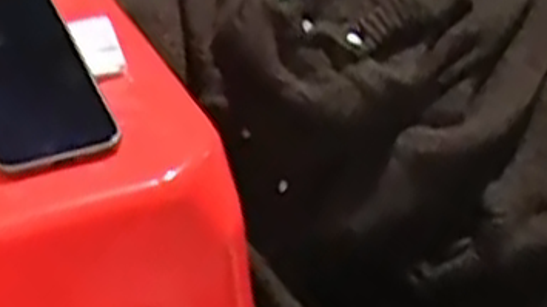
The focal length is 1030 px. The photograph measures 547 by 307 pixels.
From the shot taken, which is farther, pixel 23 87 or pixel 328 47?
pixel 328 47

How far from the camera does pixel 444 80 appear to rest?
3.322 feet

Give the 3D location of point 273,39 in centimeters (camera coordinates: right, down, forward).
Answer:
(0.0, -10.4, 94.5)

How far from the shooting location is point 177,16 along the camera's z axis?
3.322 feet

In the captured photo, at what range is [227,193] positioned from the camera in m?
0.630

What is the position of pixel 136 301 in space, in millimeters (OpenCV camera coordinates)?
(-80, 87, 605)

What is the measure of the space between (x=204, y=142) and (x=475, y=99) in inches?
18.07

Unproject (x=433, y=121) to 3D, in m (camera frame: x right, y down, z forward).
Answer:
(0.154, -0.031, 0.983)

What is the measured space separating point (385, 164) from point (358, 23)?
0.442 feet

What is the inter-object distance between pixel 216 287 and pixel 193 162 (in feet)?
0.265

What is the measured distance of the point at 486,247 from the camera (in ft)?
3.348

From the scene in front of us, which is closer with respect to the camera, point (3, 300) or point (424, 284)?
point (3, 300)

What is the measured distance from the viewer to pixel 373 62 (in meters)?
0.943

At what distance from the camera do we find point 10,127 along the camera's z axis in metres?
0.590

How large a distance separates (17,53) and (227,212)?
0.518 ft

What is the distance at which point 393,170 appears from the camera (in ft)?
3.162

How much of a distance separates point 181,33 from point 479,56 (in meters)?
0.296

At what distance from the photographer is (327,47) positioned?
37.56 inches

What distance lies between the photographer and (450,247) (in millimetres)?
1008

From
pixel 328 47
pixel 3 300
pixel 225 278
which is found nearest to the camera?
pixel 3 300

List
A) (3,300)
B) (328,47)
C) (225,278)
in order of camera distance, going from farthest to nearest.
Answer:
(328,47)
(225,278)
(3,300)

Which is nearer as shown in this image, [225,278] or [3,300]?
[3,300]

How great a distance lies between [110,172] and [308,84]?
378 mm
